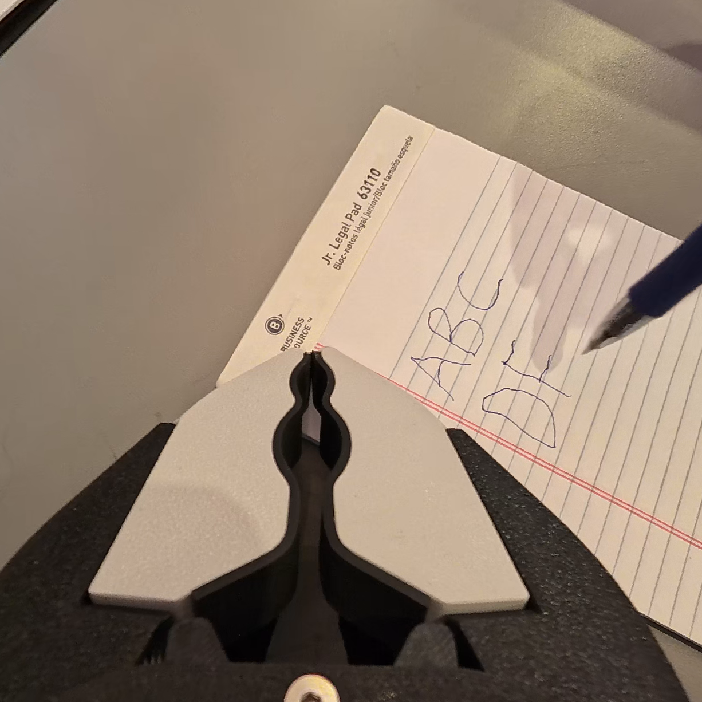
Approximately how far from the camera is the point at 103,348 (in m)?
0.143

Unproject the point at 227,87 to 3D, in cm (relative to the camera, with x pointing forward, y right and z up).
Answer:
(18.3, -4.9, 10.0)

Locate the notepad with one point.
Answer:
(659,457)

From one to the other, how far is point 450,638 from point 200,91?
0.646 feet

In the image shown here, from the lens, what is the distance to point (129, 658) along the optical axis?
5.2 cm

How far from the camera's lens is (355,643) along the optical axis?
125 mm

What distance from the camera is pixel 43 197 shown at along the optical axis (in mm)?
158

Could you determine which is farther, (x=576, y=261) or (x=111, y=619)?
(x=576, y=261)

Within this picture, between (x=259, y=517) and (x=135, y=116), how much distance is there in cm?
16.6

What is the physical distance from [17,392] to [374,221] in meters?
0.131

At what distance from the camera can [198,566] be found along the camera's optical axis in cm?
6.4

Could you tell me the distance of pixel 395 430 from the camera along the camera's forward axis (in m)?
0.096

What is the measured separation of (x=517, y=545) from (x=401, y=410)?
0.037 metres

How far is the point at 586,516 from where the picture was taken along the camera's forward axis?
0.477ft

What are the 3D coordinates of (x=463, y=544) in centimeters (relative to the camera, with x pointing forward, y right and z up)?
(7.2, 1.7, -3.1)

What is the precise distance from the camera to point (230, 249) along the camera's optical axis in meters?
0.161
